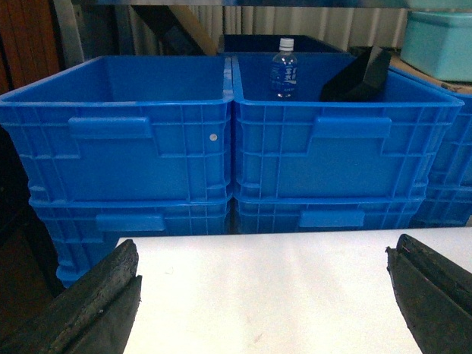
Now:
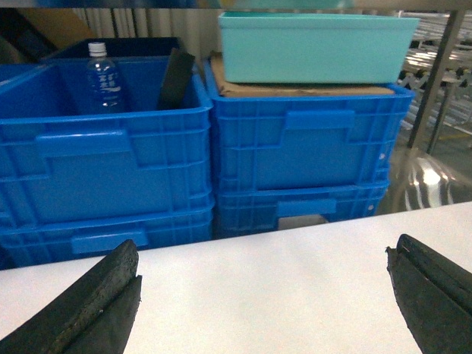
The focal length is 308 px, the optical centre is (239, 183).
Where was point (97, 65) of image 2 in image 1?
[283, 59]
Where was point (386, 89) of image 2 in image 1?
out of view
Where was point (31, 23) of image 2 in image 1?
[178, 20]
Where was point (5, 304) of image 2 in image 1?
[265, 264]
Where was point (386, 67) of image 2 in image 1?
out of view
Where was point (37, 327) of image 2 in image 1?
on the gripper
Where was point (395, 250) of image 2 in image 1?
on the gripper
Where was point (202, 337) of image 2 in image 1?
hidden
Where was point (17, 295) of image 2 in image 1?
[269, 258]
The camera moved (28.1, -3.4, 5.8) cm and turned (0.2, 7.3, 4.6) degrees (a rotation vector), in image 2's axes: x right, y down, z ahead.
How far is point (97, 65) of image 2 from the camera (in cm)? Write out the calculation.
Same point in image 1: (283, 59)
Lens distortion: small
With the camera's turn undone = (283, 59) rotated by (-0.2, -7.3, -4.6) degrees = (234, 60)
Parallax in x = 234 - 97 = 137 px
Pixels from centre = 234 - 239 = -5 px
Depth = (focal length × move right - pixels from centre × move ahead) / parallax = (308 × 28.1 - (-5) × 5.8) / 137 = (8654.8 - (-29)) / 137 = 8683.8 / 137 = 63.4 cm
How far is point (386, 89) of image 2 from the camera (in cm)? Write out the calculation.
Same point in image 1: out of view, so can't triangulate
Depth ≈ 51.0 cm
